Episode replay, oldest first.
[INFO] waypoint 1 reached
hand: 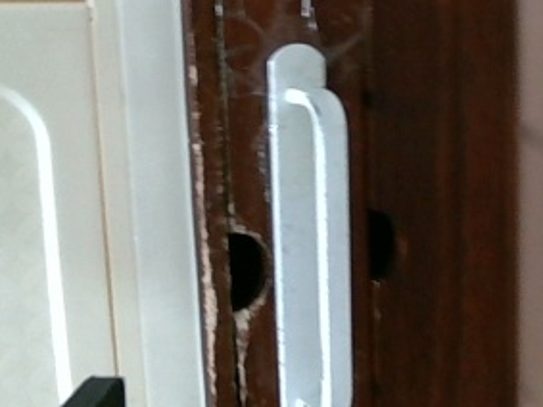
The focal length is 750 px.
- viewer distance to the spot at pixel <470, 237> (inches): 17.5
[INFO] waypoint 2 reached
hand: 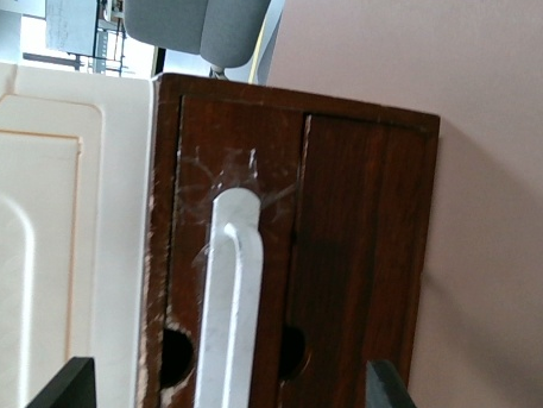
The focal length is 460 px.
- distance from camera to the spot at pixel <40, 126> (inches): 9.7
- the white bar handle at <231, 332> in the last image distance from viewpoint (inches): 10.6
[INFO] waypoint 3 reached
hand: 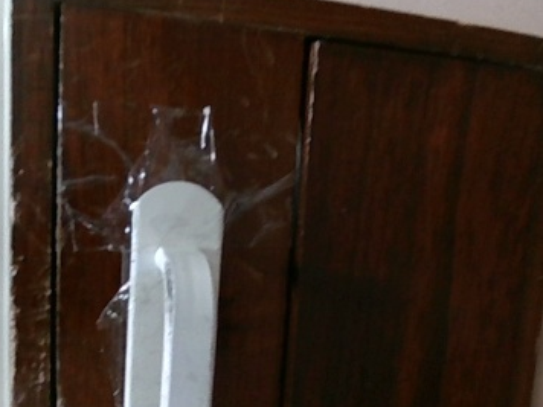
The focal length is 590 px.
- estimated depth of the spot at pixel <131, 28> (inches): 7.3
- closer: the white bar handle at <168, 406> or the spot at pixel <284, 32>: white bar handle at <168, 406>
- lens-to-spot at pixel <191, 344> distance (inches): 6.6
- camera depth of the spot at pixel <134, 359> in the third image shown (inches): 7.5
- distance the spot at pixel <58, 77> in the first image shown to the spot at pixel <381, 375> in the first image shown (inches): 9.4
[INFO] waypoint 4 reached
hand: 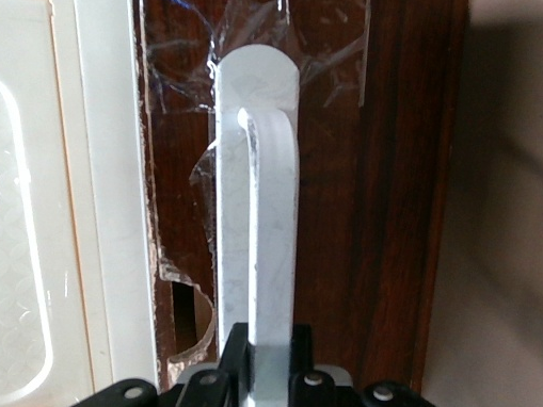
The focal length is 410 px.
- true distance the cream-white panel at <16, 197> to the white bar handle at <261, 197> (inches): 7.5
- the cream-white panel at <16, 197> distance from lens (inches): 9.8
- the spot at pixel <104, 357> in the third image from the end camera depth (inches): 10.9
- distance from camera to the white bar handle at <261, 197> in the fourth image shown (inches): 5.0
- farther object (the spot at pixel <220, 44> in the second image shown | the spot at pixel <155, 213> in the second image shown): spot at pixel <220, 44> in the second image shown
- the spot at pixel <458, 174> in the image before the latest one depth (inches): 9.0
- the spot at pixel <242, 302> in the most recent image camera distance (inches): 6.3
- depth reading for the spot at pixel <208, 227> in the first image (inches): 14.1
